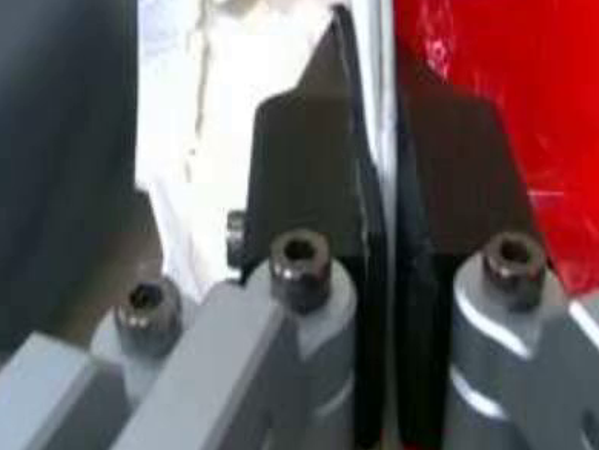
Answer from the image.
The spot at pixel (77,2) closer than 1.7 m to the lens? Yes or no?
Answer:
Yes.
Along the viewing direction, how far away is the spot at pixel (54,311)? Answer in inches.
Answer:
Around 35.7 in.
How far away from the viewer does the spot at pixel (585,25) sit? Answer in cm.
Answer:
About 14.7 cm.
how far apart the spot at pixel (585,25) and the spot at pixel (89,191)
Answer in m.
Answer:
roughly 0.841 m
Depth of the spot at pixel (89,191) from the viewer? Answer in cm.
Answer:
Approximately 92.7 cm.
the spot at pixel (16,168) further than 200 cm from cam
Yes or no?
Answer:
No.
